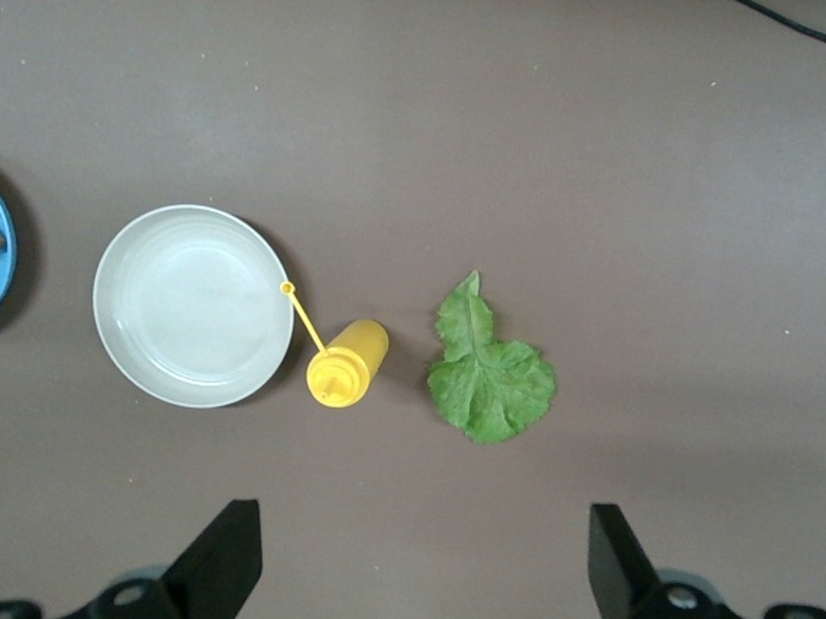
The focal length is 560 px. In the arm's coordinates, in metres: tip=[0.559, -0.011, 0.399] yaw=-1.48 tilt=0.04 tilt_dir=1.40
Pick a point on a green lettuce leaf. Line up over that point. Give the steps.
Green lettuce leaf: pixel (494, 386)
Spot straight below the gripper: (466, 332)
Error right in the picture ≈ 0.026 m
Error up in the picture ≈ -0.054 m
Picture right, in the arm's axes = (cos(yaw), sin(yaw)) = (cos(-1.48), sin(-1.48)) = (0.091, -0.996)
Picture up, in the arm's axes = (-sin(yaw), cos(yaw)) = (0.996, 0.091)
Move = error right × picture right + error up × picture up = 0.026 × (0.091, -0.996) + (-0.054) × (0.996, 0.091) = (-0.051, -0.031) m
New position = tip + move = (0.559, -0.011) + (-0.051, -0.031) = (0.508, -0.042) m
Length of the move = √((-0.051)² + (-0.031)²) = 0.060 m
Lined up before moving (within 0.02 m)? 0.060 ≥ 0.02, so no
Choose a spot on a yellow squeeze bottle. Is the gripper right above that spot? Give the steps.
Yellow squeeze bottle: pixel (342, 368)
Spot straight below the gripper: (466, 332)
Error right in the picture ≈ -0.088 m
Error up in the picture ≈ -0.006 m
Picture right, in the arm's axes = (cos(yaw), sin(yaw)) = (cos(-1.48), sin(-1.48)) = (0.091, -0.996)
Picture up, in the arm's axes = (-sin(yaw), cos(yaw)) = (0.996, 0.091)
Move = error right × picture right + error up × picture up = -0.088 × (0.091, -0.996) + (-0.006) × (0.996, 0.091) = (-0.014, 0.087) m
New position = tip + move = (0.559, -0.011) + (-0.014, 0.087) = (0.545, 0.076) m
Length of the move = √((-0.014)² + 0.087²) = 0.088 m
Lined up (within 0.02 m)? 0.088 ≥ 0.02, so no
